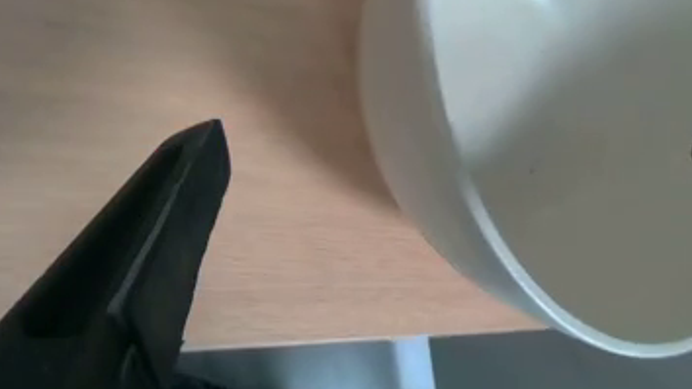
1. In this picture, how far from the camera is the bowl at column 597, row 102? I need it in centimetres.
~20.4 centimetres
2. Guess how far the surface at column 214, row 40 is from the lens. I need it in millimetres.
~160 millimetres
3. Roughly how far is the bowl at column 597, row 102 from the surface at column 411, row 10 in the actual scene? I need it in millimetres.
~111 millimetres
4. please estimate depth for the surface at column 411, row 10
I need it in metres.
~0.119 metres
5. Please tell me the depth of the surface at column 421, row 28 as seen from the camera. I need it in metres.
~0.117 metres
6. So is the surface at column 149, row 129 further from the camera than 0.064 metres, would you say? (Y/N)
Y
